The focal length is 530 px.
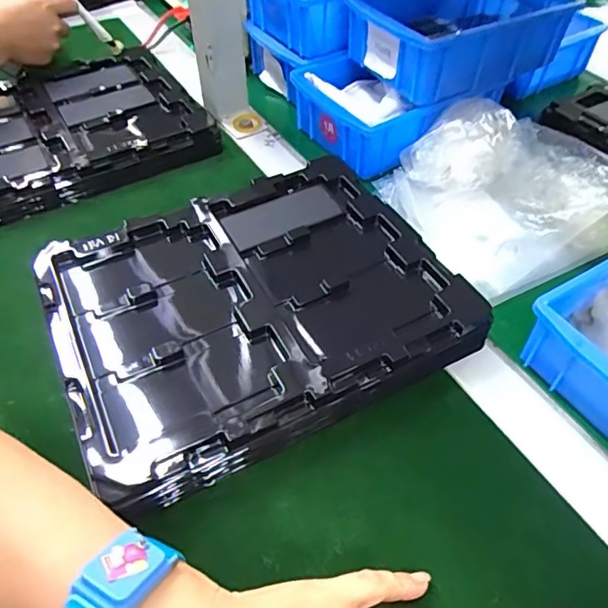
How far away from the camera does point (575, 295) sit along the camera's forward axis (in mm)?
369

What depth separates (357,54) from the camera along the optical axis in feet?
1.757

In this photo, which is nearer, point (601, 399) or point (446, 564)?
point (446, 564)

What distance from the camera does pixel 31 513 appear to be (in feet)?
0.842

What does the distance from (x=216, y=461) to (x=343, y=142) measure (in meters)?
0.329

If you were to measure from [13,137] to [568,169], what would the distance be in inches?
21.54

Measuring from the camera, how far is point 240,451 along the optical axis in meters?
0.316

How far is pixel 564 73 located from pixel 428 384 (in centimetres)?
46.0

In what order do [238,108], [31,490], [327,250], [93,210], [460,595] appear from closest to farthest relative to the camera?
[31,490], [460,595], [327,250], [93,210], [238,108]

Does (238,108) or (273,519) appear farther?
(238,108)

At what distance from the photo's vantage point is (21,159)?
501 mm

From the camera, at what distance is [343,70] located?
1.793ft

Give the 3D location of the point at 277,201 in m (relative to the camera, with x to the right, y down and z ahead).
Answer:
(-0.023, -0.088, 0.452)

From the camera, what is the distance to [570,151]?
517 millimetres

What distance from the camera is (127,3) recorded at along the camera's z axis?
0.768 m

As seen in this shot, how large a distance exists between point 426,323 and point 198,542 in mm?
200

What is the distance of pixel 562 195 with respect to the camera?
19.38 inches

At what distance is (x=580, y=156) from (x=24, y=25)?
597 mm

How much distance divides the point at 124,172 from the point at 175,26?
289 mm

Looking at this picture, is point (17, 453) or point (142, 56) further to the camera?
point (142, 56)

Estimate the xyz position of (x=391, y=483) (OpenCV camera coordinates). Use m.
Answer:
(0.054, 0.111, 0.334)

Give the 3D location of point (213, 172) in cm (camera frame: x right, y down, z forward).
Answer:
(-9.1, -13.1, 52.4)

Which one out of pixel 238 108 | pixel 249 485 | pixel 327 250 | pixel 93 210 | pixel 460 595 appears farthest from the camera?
pixel 238 108
